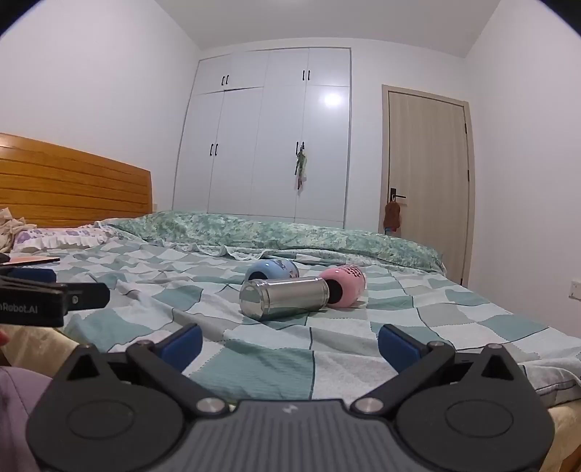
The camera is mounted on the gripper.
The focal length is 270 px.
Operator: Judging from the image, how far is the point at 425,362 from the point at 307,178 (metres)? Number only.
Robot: 2.34
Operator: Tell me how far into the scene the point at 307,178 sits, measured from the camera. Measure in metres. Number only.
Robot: 2.28
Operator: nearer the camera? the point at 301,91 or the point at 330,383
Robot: point at 330,383
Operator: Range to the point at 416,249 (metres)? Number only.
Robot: 1.14
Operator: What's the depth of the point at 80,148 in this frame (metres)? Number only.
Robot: 1.31
